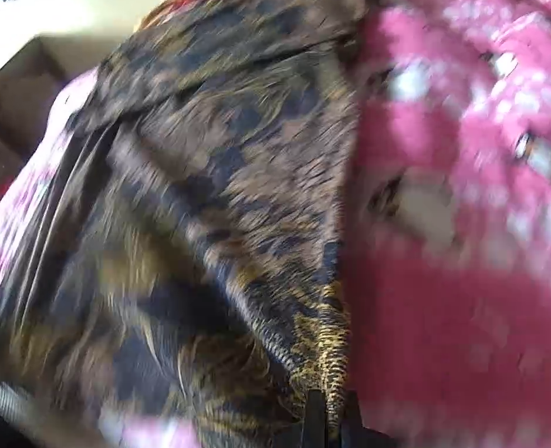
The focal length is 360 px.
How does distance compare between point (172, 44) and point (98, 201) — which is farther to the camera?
point (172, 44)

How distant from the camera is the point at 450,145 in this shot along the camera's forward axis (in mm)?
229

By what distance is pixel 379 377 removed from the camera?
149mm

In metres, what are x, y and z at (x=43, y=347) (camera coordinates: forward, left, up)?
(0.256, 0.207, -0.092)

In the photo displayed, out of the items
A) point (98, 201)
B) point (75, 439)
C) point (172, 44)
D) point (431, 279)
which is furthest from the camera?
point (172, 44)

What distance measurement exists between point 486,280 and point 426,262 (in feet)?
0.112

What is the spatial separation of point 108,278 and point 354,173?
0.197 meters

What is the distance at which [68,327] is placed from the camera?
257 mm

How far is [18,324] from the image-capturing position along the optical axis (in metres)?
0.292

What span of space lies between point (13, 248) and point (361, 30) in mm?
484

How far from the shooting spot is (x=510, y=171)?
20.6 centimetres

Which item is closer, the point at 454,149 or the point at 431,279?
the point at 431,279

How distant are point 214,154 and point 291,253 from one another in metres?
0.145

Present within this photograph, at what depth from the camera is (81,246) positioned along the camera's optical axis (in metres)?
0.309

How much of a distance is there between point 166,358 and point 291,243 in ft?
0.308

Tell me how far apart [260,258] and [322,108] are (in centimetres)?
14.3

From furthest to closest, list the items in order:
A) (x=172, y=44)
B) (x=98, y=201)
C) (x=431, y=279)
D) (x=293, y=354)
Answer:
(x=172, y=44) > (x=98, y=201) > (x=431, y=279) > (x=293, y=354)

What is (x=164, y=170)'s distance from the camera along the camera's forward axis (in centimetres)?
30.8

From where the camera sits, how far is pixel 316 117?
27.2 centimetres

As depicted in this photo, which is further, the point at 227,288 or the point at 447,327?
the point at 227,288

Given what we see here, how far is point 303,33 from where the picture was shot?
32.7cm

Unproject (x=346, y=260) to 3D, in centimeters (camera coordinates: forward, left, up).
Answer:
(19.1, -3.8, -1.9)

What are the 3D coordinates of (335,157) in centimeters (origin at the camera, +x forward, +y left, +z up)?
(23.2, -3.8, 4.4)
